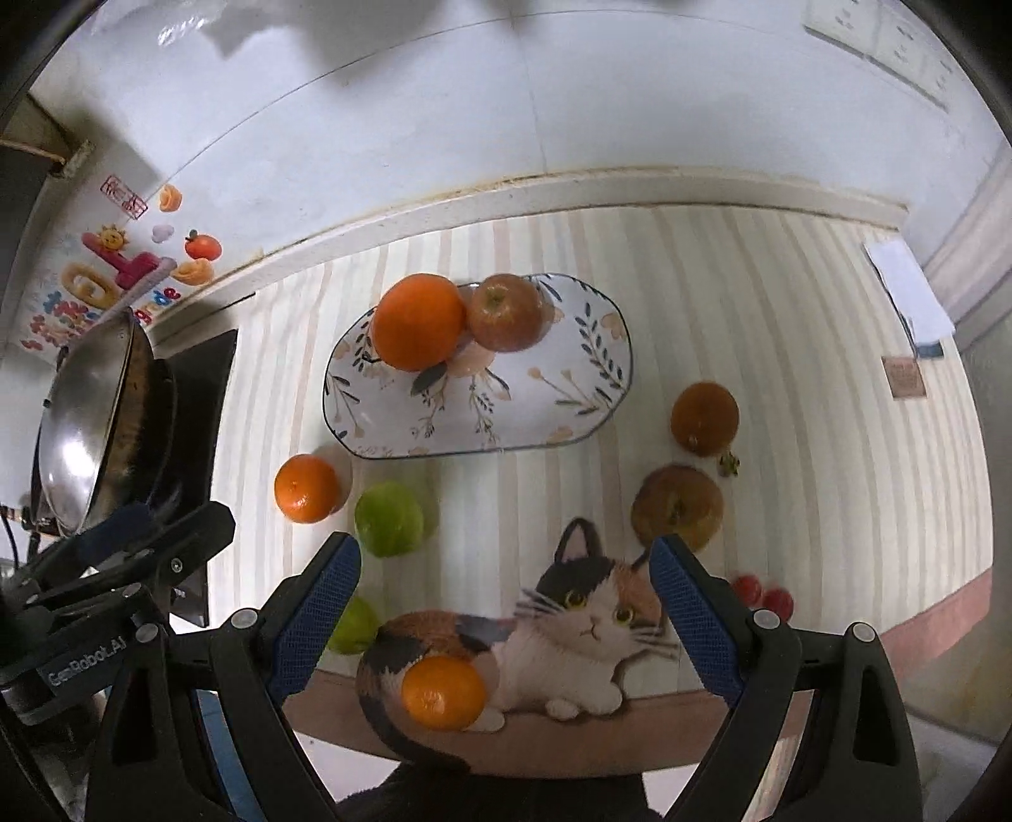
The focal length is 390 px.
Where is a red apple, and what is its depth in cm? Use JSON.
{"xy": [506, 312], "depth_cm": 28.0}
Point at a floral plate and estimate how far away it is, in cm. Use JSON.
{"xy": [570, 386], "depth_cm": 31.2}
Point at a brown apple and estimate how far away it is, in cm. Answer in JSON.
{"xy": [678, 511], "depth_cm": 22.6}
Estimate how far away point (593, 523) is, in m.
0.29
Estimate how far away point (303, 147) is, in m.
0.27
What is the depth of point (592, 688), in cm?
24.7
